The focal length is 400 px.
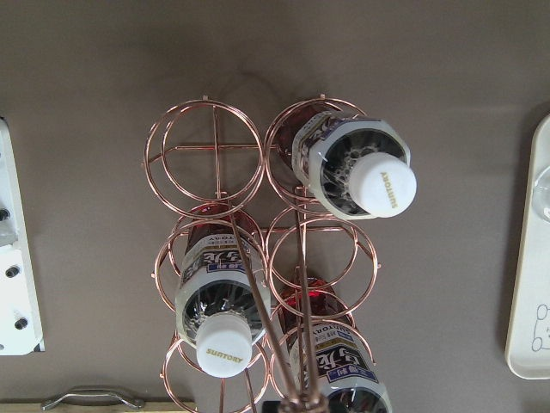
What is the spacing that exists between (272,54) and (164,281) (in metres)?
0.260

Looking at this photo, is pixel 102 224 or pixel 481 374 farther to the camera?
pixel 481 374

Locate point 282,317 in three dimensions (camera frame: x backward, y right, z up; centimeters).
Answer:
(-40.5, 0.7, -10.9)

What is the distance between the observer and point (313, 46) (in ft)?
1.248

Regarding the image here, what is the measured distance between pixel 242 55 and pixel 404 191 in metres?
0.249

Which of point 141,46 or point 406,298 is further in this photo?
point 406,298

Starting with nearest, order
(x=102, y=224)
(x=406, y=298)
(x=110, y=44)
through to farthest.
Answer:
(x=110, y=44)
(x=102, y=224)
(x=406, y=298)

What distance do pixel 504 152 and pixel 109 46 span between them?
0.404 m

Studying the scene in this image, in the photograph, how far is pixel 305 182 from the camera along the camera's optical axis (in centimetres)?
26.6

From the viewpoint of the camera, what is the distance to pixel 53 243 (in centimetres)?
42.0

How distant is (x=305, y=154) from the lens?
0.253 meters

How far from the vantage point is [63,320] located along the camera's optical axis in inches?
17.34

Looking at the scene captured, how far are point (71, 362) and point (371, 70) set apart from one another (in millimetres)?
452

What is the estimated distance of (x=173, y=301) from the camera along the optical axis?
17.25 inches

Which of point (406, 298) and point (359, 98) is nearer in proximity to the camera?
point (359, 98)

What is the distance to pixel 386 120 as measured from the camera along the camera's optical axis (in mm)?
399

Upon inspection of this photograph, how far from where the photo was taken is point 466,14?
0.377 meters

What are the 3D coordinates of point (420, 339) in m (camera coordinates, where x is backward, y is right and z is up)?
(-0.457, 0.166, -0.149)

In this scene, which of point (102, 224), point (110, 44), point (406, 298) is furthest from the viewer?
point (406, 298)

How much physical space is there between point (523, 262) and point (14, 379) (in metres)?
0.587

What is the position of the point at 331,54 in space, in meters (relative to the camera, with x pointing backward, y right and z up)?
(-0.382, 0.053, 0.147)

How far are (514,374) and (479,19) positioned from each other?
39.8 centimetres

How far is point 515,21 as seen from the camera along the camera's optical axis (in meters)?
0.379
